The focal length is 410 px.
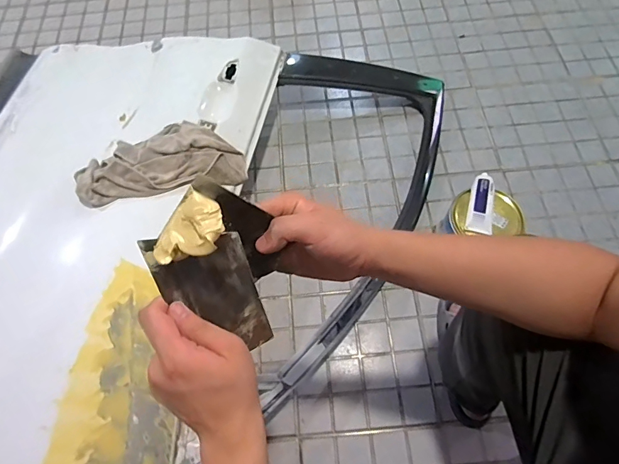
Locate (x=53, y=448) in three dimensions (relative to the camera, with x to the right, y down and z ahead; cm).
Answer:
(-45.9, 38.8, 74.7)

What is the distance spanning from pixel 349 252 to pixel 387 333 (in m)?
0.710

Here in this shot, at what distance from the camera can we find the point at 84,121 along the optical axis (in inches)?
43.47

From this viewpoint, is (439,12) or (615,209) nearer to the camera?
(615,209)

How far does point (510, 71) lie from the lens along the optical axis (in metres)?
1.480

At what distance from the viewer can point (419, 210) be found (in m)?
1.163

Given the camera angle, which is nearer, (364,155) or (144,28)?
(364,155)

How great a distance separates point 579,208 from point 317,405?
38.22 inches

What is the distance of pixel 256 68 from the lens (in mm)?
1139

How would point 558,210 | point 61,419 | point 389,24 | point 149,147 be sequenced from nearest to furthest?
1. point 61,419
2. point 149,147
3. point 558,210
4. point 389,24

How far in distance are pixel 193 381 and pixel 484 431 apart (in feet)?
2.742

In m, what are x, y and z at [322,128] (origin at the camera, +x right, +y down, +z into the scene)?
(0.042, -0.332, 1.296)

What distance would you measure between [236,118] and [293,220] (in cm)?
79.5

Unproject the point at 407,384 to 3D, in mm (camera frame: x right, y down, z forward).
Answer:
(230, 358, 967)

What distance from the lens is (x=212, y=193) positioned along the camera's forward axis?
30.8 centimetres

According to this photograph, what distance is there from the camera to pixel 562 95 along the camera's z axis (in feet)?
4.815

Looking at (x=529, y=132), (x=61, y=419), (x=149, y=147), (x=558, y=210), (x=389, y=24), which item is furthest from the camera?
(x=389, y=24)

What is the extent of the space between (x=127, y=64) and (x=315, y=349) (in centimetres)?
95.9

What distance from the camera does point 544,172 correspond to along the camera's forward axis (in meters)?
1.270

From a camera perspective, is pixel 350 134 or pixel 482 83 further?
pixel 482 83

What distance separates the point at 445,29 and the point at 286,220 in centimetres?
152.9

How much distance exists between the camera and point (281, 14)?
1580 mm

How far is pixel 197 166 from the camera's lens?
3.160 feet
